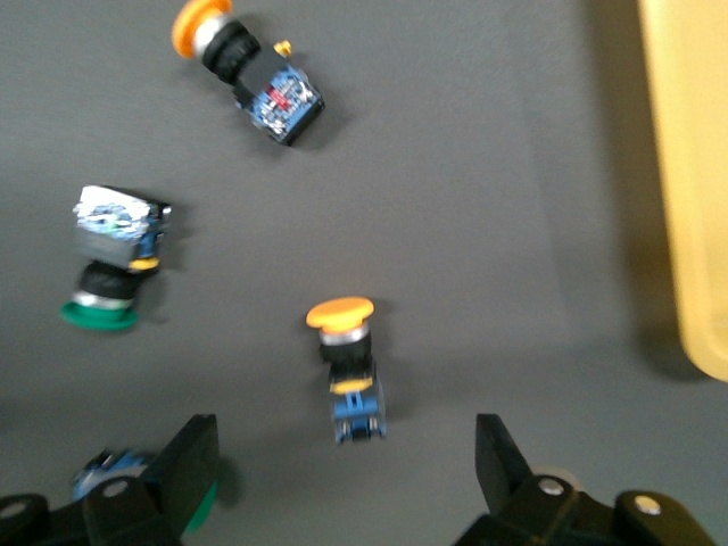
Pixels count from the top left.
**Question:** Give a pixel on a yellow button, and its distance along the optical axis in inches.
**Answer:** <347, 364>, 9.9 in

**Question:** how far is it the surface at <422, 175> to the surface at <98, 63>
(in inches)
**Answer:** 7.8 in

